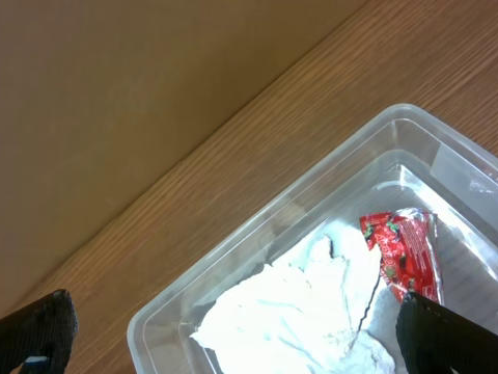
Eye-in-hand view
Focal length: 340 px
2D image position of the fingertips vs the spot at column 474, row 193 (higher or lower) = lower
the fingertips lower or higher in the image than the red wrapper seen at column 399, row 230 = lower
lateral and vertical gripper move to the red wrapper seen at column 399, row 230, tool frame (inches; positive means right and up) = 6, -4
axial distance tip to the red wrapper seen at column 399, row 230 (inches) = 8
